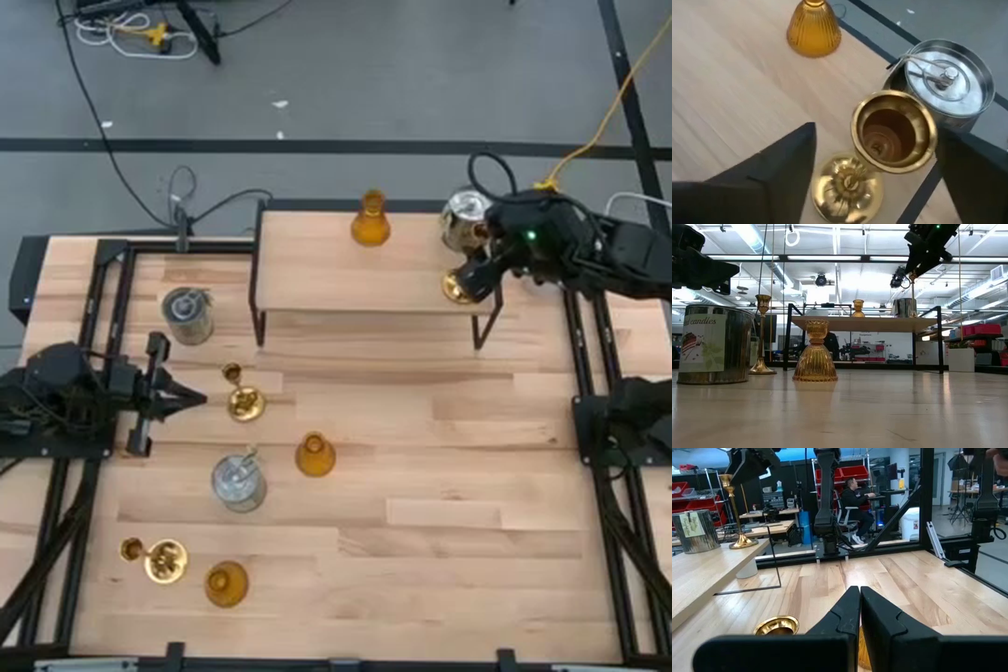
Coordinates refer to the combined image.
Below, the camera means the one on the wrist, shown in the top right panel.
In which direction and by how much should the end effector translate sideways to align with the silvery cylindrical tin holder at (948, 85)? -> 6.6 centimetres right, more or less.
What forward distance along the approach axis separates the fingertips from the silvery cylindrical tin holder at (948, 85)? -> 8.9 centimetres along the approach axis.
